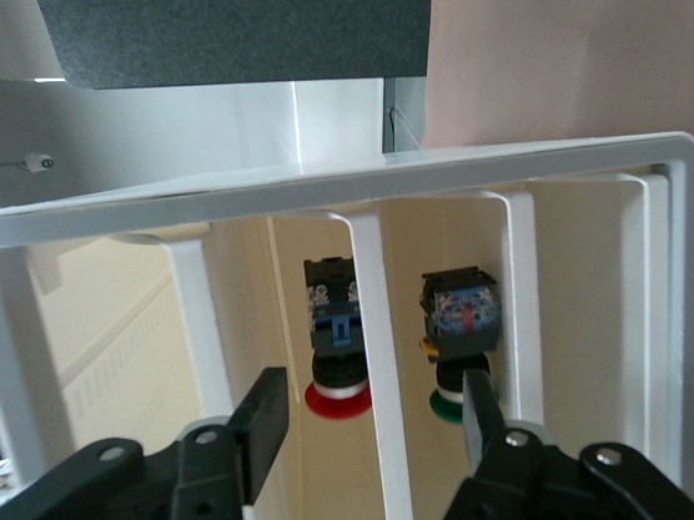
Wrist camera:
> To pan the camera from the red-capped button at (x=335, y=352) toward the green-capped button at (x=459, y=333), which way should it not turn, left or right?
Left
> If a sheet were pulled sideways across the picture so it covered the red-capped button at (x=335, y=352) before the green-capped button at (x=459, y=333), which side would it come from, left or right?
Left
